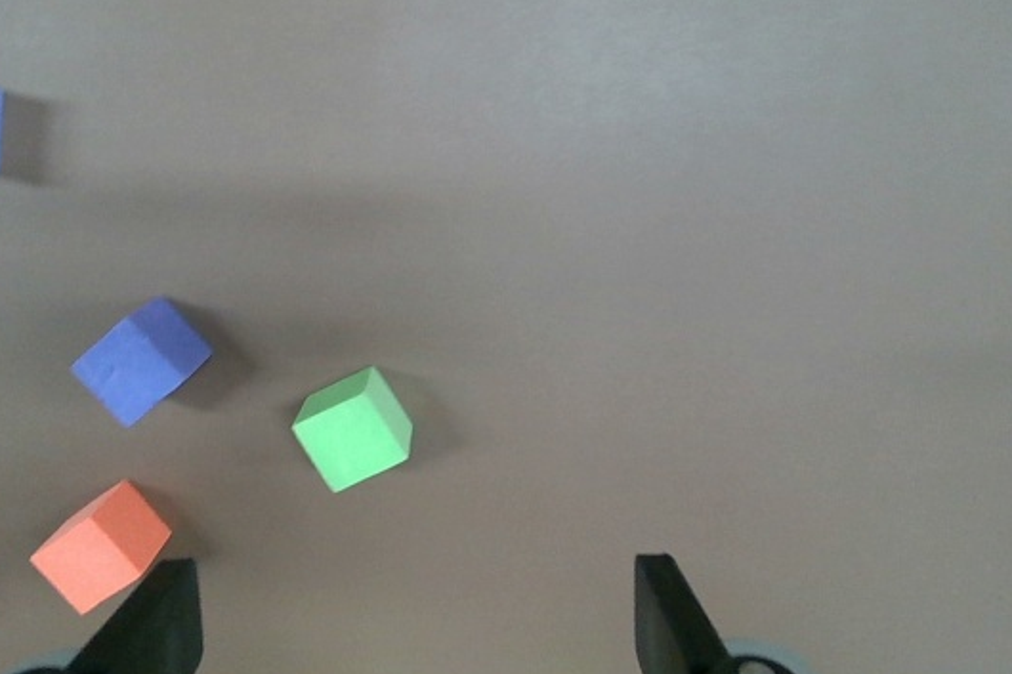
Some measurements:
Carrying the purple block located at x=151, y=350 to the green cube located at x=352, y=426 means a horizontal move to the right in the frame.
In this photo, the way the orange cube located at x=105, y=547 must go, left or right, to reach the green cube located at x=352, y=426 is right.
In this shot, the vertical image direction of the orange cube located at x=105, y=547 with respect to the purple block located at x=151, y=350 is down.
